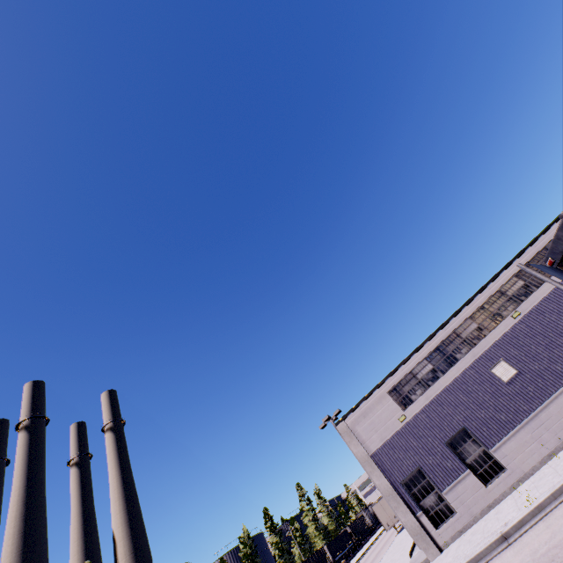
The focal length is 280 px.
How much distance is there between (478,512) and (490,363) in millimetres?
7750

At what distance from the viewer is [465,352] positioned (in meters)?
17.8

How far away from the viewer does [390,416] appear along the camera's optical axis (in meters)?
18.3

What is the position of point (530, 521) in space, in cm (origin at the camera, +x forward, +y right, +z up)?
(1058, 937, -901)

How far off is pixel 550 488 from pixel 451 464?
17.6 feet

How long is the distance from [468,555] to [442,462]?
15.9ft

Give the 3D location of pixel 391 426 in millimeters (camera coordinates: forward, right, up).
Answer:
(18031, 7015, -9269)

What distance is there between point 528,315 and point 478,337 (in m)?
2.96

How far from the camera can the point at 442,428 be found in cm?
1669

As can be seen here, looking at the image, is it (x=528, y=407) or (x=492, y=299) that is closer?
(x=528, y=407)

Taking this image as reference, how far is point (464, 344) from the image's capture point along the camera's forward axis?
18.0m

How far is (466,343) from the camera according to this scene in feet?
59.1

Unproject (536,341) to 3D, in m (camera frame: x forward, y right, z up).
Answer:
(16.25, 14.70, -3.48)

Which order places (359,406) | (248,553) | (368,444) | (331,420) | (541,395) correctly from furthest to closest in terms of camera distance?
(248,553) → (331,420) → (359,406) → (368,444) → (541,395)

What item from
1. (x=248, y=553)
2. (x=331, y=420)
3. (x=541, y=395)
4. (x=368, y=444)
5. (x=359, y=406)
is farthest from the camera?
(x=248, y=553)

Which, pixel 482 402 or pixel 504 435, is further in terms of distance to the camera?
pixel 482 402

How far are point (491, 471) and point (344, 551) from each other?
58824 mm

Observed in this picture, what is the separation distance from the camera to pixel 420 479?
16344mm

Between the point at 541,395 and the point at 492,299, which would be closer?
the point at 541,395

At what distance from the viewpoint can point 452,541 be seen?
14.6 meters

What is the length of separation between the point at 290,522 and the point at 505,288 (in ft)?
254

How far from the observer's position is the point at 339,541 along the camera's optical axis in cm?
5684

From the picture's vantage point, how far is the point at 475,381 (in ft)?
55.3
